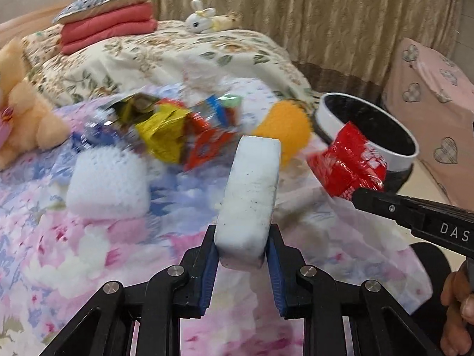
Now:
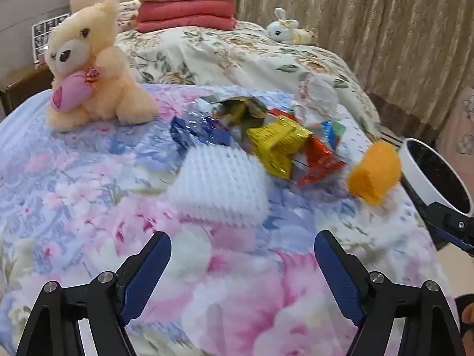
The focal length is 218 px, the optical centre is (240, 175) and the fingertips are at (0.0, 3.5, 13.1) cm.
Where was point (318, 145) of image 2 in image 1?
[197, 122]
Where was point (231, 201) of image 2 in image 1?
[110, 197]
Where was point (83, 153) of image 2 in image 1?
[14, 185]
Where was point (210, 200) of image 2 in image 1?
[94, 200]
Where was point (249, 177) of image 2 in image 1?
[120, 170]
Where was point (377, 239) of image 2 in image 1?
[286, 204]
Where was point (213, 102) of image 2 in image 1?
[107, 108]
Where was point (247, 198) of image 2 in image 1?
[118, 191]
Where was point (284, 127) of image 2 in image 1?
[165, 113]
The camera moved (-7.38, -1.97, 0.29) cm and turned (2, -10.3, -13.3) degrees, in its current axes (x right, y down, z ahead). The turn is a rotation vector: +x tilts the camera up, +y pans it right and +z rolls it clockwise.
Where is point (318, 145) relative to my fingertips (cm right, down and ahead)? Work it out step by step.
Match in image 1: (197, 122)
Lens distortion: too large to triangulate
Depth ≈ 21.7 cm
Right of the camera ≈ 8.2 cm
Down from the camera ≈ -3.1 cm
From the fingertips = (right, down, depth) - fingertips = (8.2, -3.1, 21.7) - (0.0, 3.5, 13.1) = (8.2, -6.6, 8.6) cm
Is that point where the fingertips would close? no
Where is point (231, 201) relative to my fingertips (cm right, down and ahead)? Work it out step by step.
Match in image 1: (110, 197)
Lens distortion: too large to triangulate
Depth ≈ 16.6 cm
Right of the camera = (x - centre x) × depth / focal length = (231 - 240) × 16.6 / 218 = -0.7 cm
Down from the camera = (y - centre y) × depth / focal length = (201 - 175) × 16.6 / 218 = 2.0 cm
From the fingertips = (right, down, depth) - fingertips = (-0.7, 2.0, 16.6) - (0.0, 3.5, 13.1) = (-0.7, -1.5, 3.5) cm
Is that point where the fingertips would close? no
